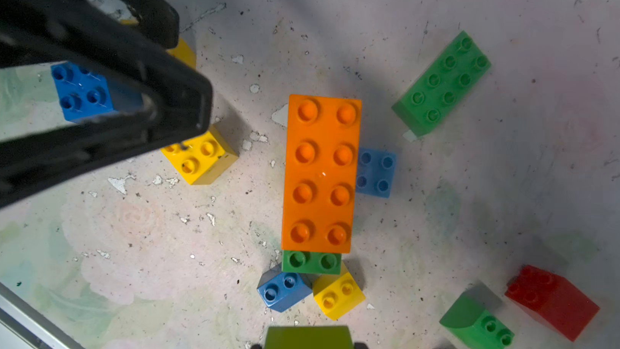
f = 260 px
Between the yellow brick at column 201, row 156 and the orange brick at column 319, row 173, the one lying at greater depth is the yellow brick.
Along the camera's viewing axis, the green brick at column 311, row 262 is 0.13 m out.
Measured across, the orange brick at column 319, row 173 comes to 0.03 m.
The actual distance between the table at column 156, row 224 and the yellow brick at column 201, row 156 is close to 0.08 m.
